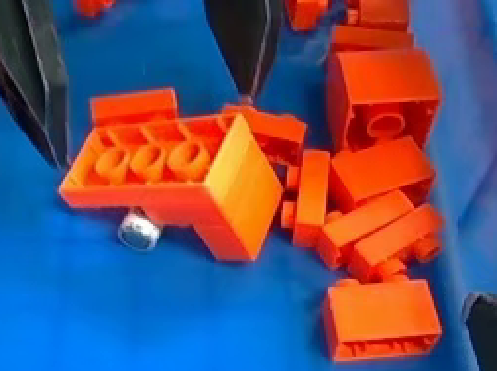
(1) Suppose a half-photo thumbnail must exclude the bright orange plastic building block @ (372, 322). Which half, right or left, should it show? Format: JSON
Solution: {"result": "left"}
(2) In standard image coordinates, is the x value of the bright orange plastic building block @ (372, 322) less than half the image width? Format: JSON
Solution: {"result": "no"}
